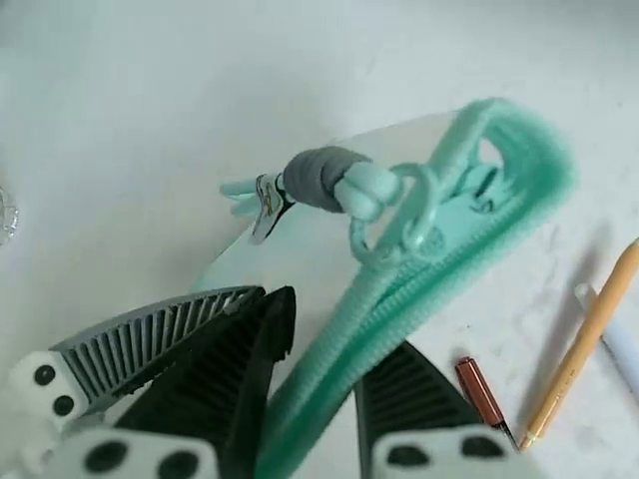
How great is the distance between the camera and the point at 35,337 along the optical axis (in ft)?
1.087

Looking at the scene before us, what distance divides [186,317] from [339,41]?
24.9cm

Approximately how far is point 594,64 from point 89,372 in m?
0.333

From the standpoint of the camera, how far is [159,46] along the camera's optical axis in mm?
346

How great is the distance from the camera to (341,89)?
12.68 inches

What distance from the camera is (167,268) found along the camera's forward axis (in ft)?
1.066

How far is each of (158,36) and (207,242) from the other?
0.166 m

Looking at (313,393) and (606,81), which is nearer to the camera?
(313,393)

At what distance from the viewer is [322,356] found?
11.6 cm

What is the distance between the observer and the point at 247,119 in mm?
330

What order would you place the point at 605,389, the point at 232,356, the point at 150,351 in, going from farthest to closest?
the point at 605,389
the point at 150,351
the point at 232,356

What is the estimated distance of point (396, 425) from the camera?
8.8 cm

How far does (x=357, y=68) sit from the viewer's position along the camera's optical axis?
322mm

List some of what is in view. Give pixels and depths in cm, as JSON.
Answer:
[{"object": "brown pen", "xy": [481, 394], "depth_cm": 27.6}, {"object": "yellow pencil", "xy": [584, 344], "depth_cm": 27.5}]

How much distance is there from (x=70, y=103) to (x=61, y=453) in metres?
0.351

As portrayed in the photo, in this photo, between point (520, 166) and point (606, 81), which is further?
point (606, 81)

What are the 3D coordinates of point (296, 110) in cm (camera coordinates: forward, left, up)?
(32.6, 2.4, 9.4)

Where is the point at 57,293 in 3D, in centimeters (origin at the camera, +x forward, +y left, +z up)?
(33.4, 20.1, -4.0)
